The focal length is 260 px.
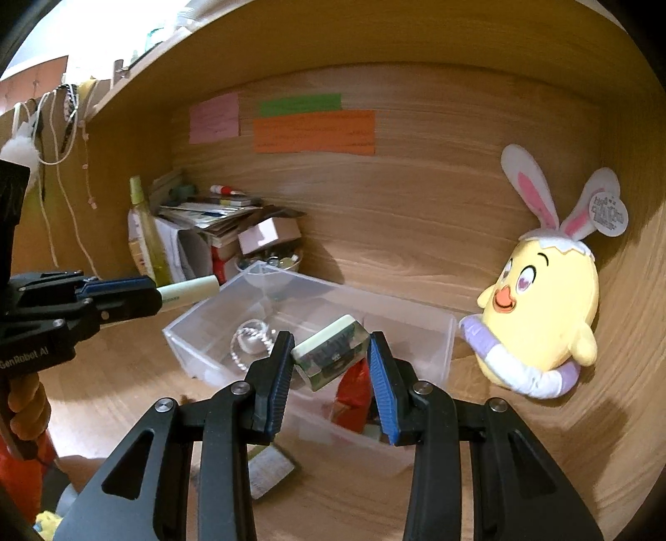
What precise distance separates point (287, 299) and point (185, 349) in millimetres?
161

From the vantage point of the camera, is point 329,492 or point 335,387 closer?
point 329,492

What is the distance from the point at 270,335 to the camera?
12.51 inches

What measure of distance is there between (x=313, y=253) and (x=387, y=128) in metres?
0.233

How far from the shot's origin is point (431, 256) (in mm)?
347

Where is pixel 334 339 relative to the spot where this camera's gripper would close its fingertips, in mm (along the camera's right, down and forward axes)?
(2, -8, -18)

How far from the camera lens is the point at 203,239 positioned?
0.364 meters

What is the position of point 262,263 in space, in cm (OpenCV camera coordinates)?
(-8.8, -1.7, 33.6)

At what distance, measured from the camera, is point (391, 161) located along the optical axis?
0.310 metres

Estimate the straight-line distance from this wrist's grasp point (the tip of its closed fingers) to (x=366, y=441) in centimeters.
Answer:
7.5

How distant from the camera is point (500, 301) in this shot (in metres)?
0.225

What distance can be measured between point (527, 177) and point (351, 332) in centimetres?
27.5

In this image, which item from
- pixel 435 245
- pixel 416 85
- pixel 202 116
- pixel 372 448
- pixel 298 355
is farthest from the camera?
pixel 202 116

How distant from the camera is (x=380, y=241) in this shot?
373mm

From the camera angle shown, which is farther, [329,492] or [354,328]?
[329,492]

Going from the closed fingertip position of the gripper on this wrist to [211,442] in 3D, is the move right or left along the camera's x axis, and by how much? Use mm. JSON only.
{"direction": "left", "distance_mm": 32}

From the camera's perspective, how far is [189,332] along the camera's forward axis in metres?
0.246

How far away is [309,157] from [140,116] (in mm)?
411

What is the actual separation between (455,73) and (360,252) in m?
0.301

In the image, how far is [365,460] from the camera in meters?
0.187

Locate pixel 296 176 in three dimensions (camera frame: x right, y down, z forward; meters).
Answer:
(-0.050, -0.156, 0.381)

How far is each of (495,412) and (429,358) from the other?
23.8cm

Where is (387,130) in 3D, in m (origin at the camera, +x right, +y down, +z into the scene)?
(0.077, -0.190, 0.290)

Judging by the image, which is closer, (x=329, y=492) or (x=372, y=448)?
(x=372, y=448)

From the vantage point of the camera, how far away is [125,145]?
1.180ft

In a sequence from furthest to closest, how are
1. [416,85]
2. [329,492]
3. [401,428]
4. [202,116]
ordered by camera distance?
[202,116] → [416,85] → [329,492] → [401,428]

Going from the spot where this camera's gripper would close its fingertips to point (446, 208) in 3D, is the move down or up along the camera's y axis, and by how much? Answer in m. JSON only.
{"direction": "up", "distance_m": 0.126}
